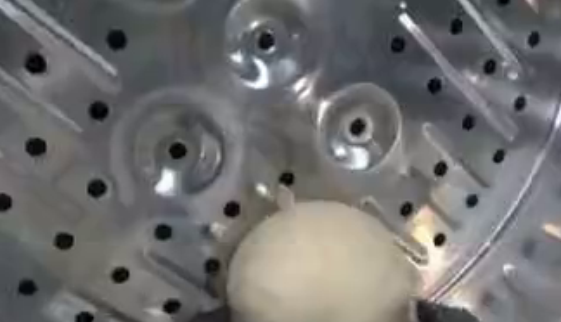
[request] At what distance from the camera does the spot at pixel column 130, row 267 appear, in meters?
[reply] The camera is 0.220 meters from the spot at pixel column 130, row 267.
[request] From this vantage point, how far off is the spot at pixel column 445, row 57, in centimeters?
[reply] The camera is 23.2 centimeters from the spot at pixel column 445, row 57.
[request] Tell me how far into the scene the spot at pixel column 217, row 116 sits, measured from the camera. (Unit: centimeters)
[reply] Close to 21.2 centimeters.
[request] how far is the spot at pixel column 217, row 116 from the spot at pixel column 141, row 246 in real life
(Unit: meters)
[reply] My estimate is 0.057 meters.
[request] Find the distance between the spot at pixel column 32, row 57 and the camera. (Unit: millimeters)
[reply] It's 191 millimeters away.
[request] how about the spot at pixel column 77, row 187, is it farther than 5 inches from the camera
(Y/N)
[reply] Y.
